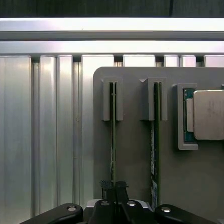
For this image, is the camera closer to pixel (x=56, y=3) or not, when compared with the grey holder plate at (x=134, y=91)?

no

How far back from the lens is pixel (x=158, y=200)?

15.7 cm

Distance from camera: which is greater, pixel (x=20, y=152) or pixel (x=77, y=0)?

pixel (x=77, y=0)

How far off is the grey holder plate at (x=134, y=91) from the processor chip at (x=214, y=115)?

7.1 cm

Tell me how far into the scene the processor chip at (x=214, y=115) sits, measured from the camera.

17.3 cm

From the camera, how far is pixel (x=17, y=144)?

18.3 cm

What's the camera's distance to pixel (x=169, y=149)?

18.2 cm

